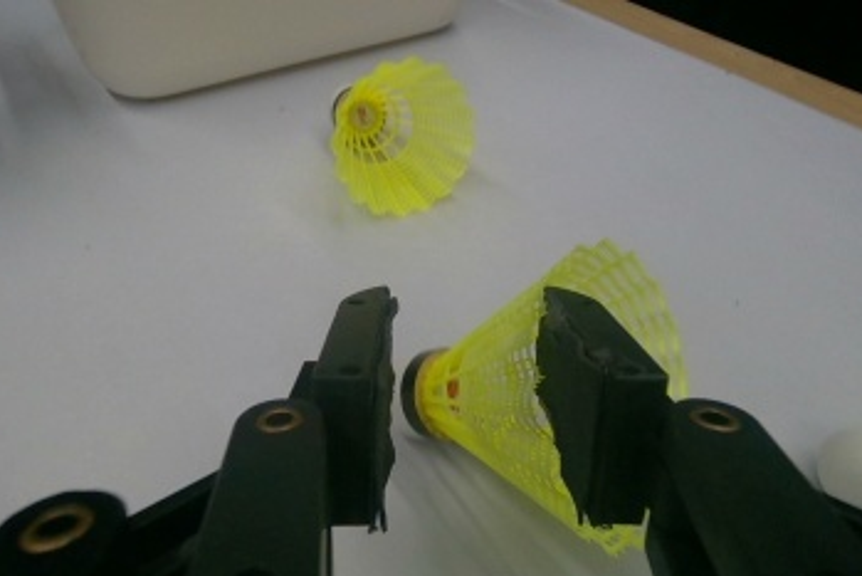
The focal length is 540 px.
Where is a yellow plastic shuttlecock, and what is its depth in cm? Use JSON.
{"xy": [401, 139], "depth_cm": 25.1}
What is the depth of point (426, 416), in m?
0.152
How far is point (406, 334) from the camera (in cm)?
19.5
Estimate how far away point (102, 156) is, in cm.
26.3
